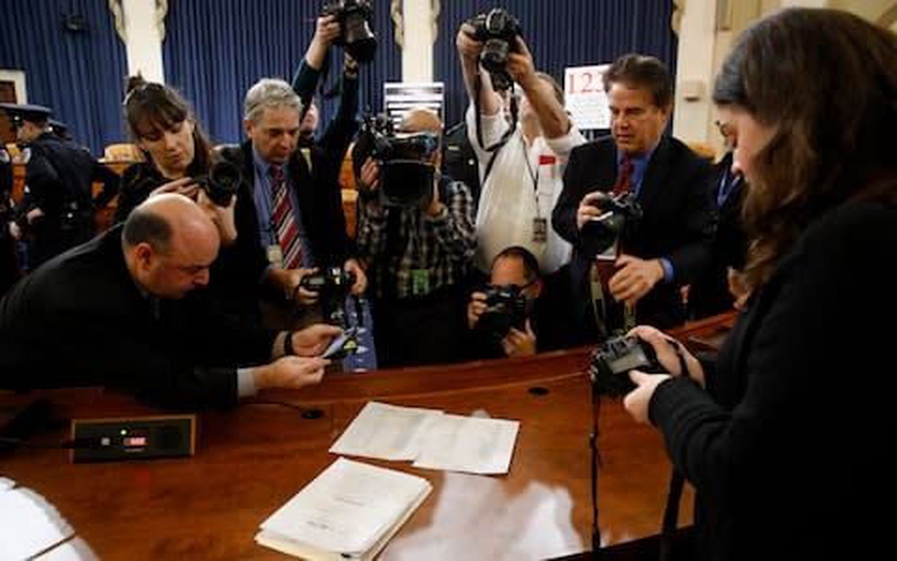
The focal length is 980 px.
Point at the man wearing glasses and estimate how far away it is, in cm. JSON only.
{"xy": [518, 309], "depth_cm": 288.9}
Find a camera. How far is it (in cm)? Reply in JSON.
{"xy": [398, 161], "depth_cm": 301.5}
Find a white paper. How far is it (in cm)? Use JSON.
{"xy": [385, 432], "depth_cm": 239.8}
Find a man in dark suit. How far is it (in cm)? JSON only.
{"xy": [656, 204], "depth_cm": 300.5}
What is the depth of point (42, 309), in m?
2.460
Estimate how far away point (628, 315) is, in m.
3.007
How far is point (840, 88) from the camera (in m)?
1.637
